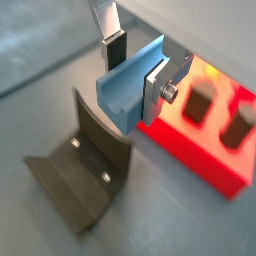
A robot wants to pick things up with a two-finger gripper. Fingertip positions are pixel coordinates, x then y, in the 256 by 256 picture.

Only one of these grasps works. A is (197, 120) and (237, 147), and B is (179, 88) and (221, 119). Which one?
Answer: B

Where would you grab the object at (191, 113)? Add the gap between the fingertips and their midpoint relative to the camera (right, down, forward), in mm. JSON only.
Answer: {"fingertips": [[180, 93], [215, 115]], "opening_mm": 63, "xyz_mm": [126, -31, 271]}

